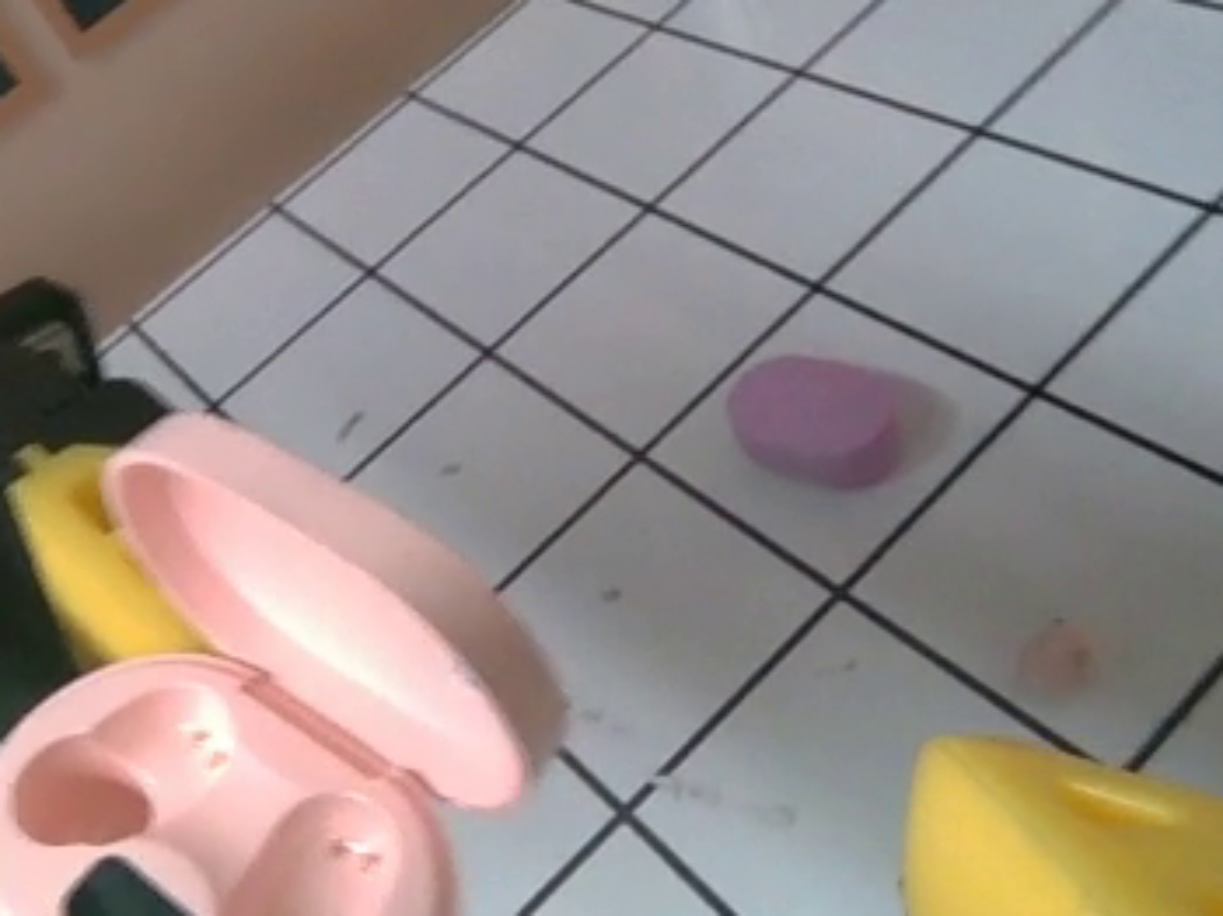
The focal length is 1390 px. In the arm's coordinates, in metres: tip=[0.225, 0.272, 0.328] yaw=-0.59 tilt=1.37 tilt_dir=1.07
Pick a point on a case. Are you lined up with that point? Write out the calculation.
Case: pixel (228, 889)
Spot straight below the gripper: below the image
Gap right in the image ≈ -0.040 m
Gap up in the image ≈ 0.022 m
Image right, in the arm's axes = (cos(yaw), sin(yaw)) = (cos(-0.59), sin(-0.59)) = (0.831, -0.556)
Image up, in the arm's axes = (-sin(yaw), cos(yaw)) = (0.556, 0.831)
Move = gap right * image right + gap up * image up = -0.040 * (0.831, -0.556) + 0.022 * (0.556, 0.831) = (-0.021, 0.041) m
Target = tip + move = (0.225, 0.272) + (-0.021, 0.041) = (0.204, 0.313) m
Length of the move = sqrt((-0.021)^2 + 0.041^2) = 0.046 m
Lined up (within 0.02 m)? 0.046 >= 0.02, so no
